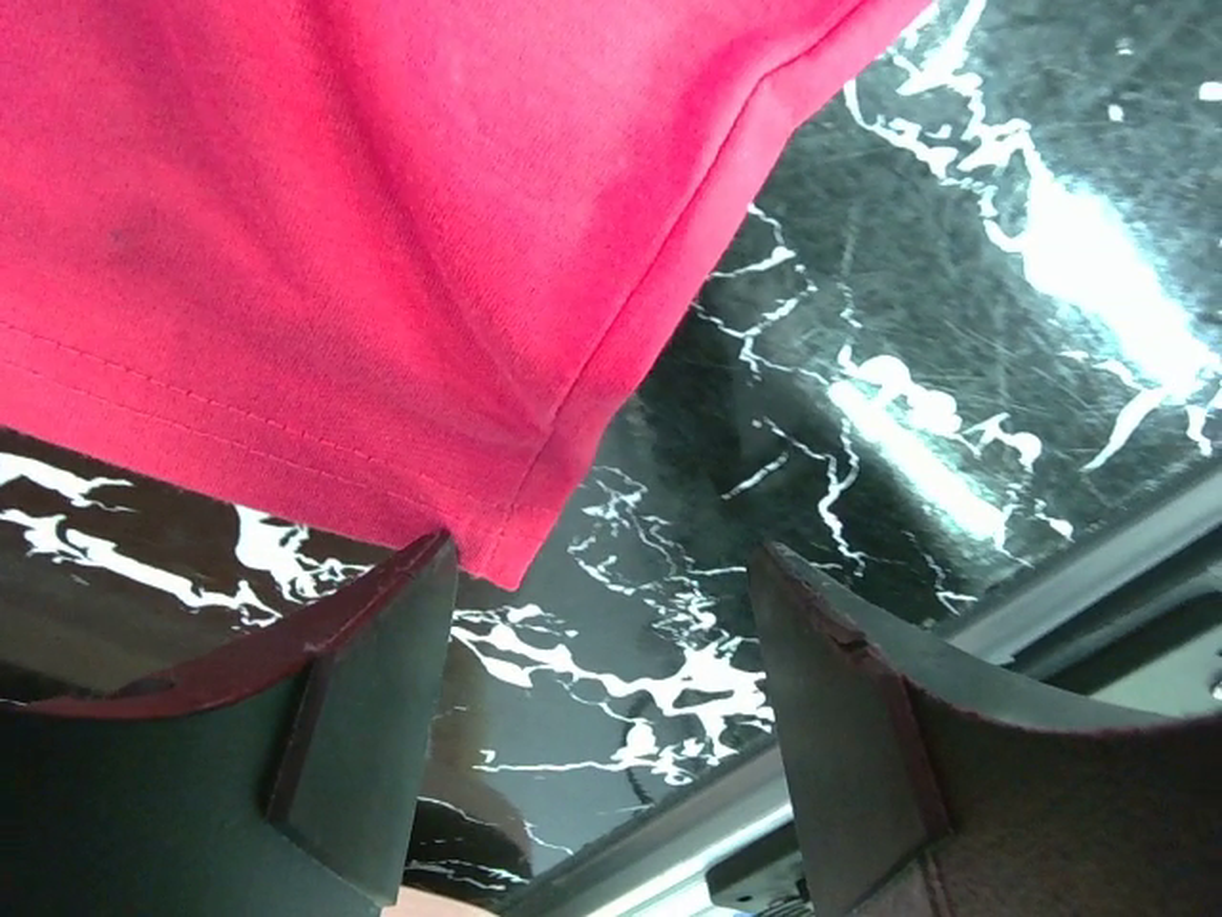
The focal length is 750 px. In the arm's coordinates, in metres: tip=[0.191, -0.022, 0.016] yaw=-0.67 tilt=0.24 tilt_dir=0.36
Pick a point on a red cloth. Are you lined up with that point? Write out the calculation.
Red cloth: at (350, 262)
Where the gripper would land: (598, 526)
Error right in the image ~ -0.038 m
Error up in the image ~ 0.061 m
Image right, in the arm's axes = (cos(yaw), sin(yaw)) = (cos(-0.67), sin(-0.67)) = (0.784, -0.621)
Image up, in the arm's axes = (-sin(yaw), cos(yaw)) = (0.621, 0.784)
Move = error right * image right + error up * image up = -0.038 * (0.784, -0.621) + 0.061 * (0.621, 0.784) = (0.008, 0.071) m
Target = tip + move = (0.191, -0.022) + (0.008, 0.071) = (0.199, 0.049) m
Length of the move = sqrt(0.008**2 + 0.071**2) = 0.071 m
Lined up (within 0.02 m)? 0.071 >= 0.02, so no
